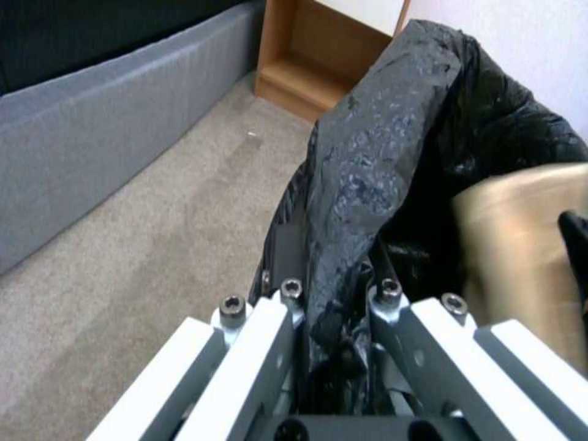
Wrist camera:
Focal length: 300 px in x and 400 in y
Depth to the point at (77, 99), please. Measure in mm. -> 468mm.
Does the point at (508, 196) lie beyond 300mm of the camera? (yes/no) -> No.
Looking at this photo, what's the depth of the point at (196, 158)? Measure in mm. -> 742mm.
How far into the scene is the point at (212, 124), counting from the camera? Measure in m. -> 0.852m.
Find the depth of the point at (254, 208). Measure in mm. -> 690mm.
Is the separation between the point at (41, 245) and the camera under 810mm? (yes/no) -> Yes.
